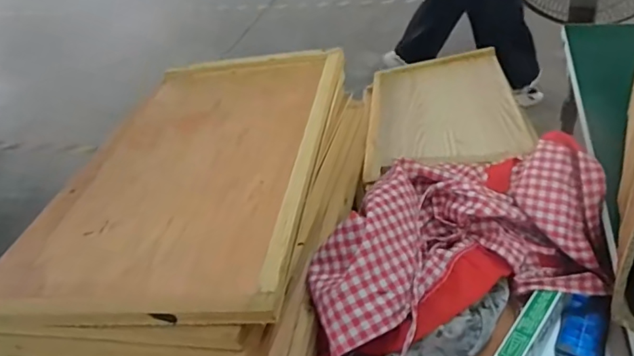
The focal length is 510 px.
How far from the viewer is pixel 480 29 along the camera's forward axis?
2.036 m

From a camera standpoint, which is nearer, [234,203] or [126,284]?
[126,284]

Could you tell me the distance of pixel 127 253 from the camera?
579mm

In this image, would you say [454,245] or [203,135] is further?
[203,135]

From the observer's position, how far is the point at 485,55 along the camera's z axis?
1204 millimetres

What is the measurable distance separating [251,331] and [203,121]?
1.129 feet

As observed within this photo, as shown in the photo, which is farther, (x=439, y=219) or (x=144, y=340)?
(x=439, y=219)

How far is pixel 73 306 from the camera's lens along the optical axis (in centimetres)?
52.9

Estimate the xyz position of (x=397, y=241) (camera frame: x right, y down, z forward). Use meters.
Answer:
(0.088, 0.068, 0.548)

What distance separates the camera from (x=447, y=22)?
211.5 cm

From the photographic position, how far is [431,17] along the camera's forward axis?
2.148 m

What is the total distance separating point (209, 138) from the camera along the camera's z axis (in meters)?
0.698

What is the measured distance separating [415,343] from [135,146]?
0.440 m

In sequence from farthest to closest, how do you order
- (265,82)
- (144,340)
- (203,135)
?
(265,82) → (203,135) → (144,340)

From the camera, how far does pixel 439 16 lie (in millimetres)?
2126

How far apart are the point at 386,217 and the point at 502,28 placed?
171.5cm

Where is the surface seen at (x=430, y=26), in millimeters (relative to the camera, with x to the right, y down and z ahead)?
(497, -659, 2167)

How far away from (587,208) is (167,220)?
0.495m

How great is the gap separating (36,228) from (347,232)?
1.235 feet

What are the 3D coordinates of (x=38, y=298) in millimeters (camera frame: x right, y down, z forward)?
(-269, 118, 537)

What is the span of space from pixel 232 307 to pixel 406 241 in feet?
0.657

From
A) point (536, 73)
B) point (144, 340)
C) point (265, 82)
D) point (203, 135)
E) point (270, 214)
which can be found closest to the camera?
point (144, 340)

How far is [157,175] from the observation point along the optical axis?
2.152ft
